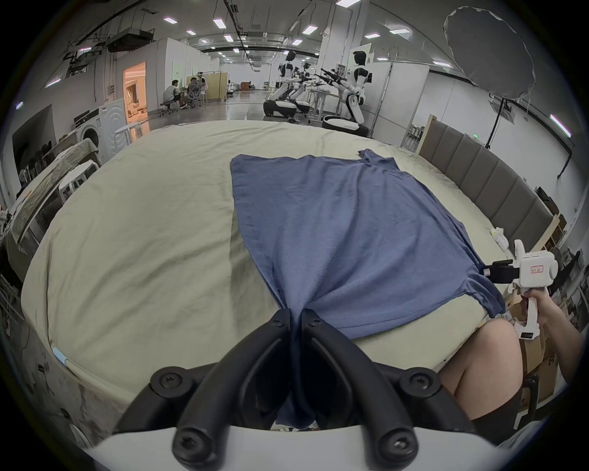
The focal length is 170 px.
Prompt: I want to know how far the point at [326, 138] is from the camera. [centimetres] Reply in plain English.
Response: In camera coordinates, the point at [326, 138] has a depth of 72.0 centimetres.

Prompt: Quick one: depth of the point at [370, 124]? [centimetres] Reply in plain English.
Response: The camera is separated from the point at [370, 124] by 299.7 centimetres.

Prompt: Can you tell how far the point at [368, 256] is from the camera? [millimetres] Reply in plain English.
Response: Seen from the camera, the point at [368, 256] lies at a depth of 223 millimetres.

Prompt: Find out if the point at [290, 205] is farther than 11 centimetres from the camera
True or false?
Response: True.

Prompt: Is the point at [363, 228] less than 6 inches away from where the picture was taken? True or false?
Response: False.

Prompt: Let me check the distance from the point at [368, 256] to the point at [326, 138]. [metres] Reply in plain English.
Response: The straight-line distance between the point at [368, 256] and the point at [326, 138] is 0.693 metres.

